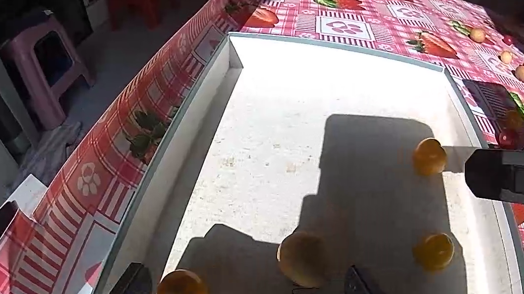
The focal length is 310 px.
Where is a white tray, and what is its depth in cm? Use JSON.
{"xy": [289, 134], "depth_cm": 21.2}
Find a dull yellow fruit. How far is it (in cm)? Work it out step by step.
Pixel: (300, 253)
Edge pixels: (301, 231), (301, 286)
Apparent size = 286 - 231 = 55 px
Actual size: about 2.5 cm
Distance from the camera = focal length * actual size / apparent size = 310 * 2.5 / 55 = 14.1 cm
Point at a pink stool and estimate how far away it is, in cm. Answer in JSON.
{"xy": [41, 38], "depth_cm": 93.6}
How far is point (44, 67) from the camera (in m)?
1.013
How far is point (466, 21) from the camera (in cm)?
41.8
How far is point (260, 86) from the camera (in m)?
0.252
